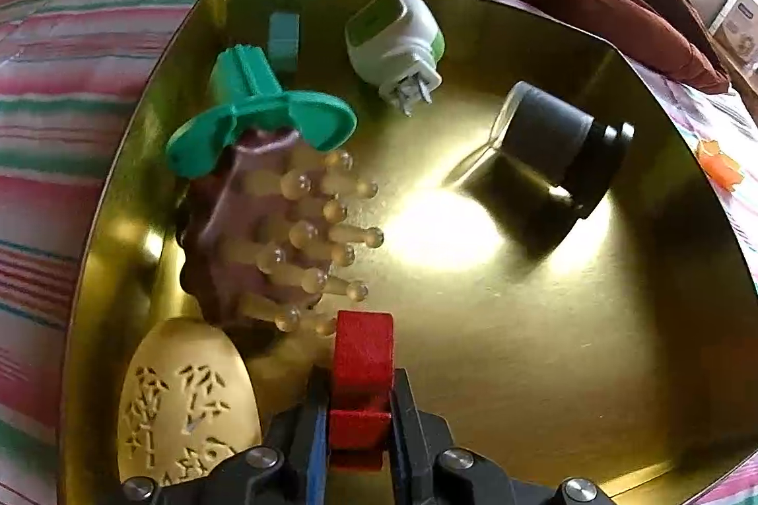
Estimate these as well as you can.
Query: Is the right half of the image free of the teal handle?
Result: Yes.
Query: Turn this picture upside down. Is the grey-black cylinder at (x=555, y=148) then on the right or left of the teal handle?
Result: Left.
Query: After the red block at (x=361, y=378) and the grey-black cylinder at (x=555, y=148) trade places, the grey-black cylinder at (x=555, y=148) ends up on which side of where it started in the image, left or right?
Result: Left.
